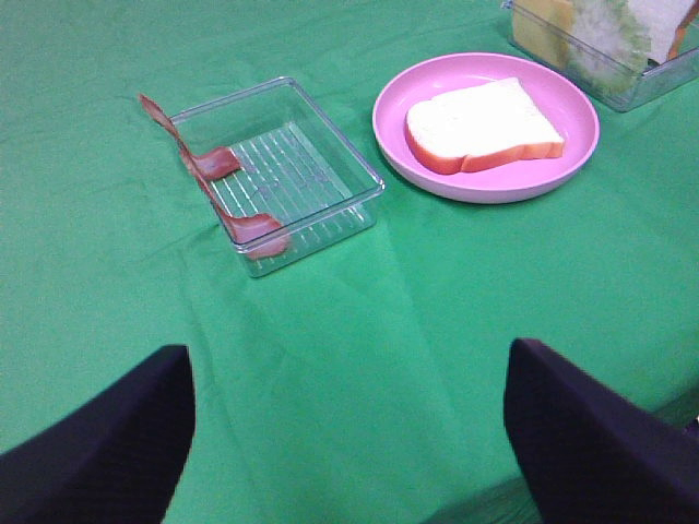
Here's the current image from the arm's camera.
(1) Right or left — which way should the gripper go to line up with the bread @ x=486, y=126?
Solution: Right.
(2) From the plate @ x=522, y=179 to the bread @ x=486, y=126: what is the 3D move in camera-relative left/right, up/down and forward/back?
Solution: 1.1 inches to the left, 2.1 inches up and 0.7 inches forward.
